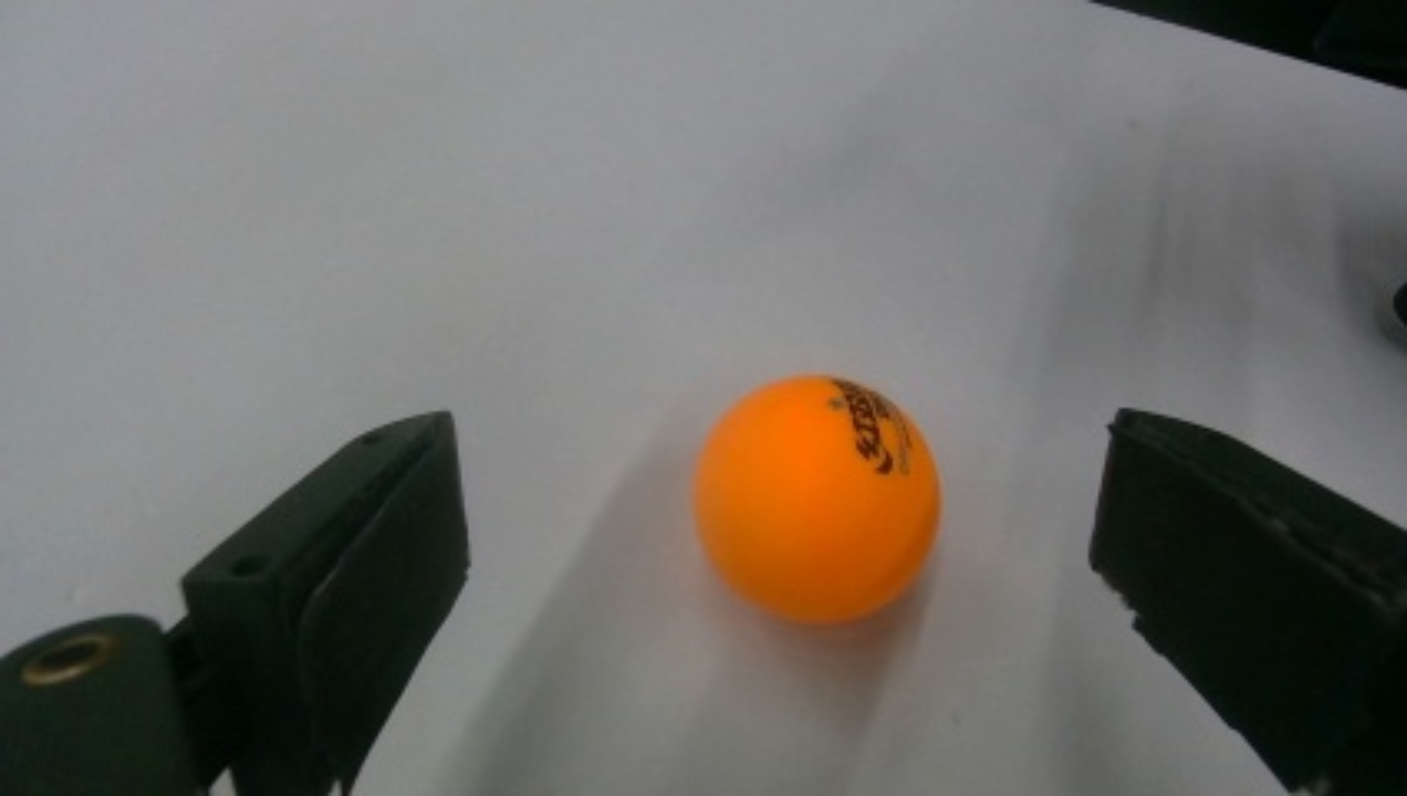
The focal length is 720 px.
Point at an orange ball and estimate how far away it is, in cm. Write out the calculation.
Location: (817, 495)
Edge pixels: (729, 412), (905, 587)
Size in pixels = √((905 - 729)² + (587 - 412)²) = 248 px
Physical size ≈ 3.8 cm
Depth = focal length · physical size / size in pixels = 720 · 3.8 / 248 = 11.0 cm
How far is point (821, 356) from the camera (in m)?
0.167
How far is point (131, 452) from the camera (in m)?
0.140
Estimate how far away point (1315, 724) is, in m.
0.063
